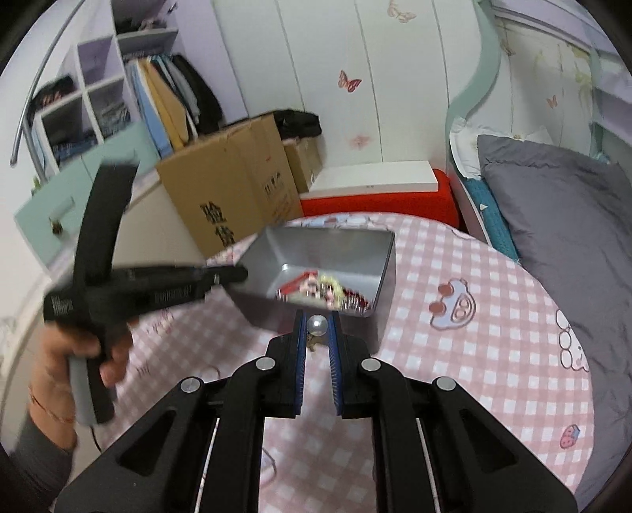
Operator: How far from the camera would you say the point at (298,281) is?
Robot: ~284 mm
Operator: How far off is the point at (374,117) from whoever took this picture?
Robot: ~1117 mm
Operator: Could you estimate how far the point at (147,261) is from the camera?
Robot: ~833 mm
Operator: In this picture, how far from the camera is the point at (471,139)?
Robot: ~916 mm
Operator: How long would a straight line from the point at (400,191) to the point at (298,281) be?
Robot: ~937 mm
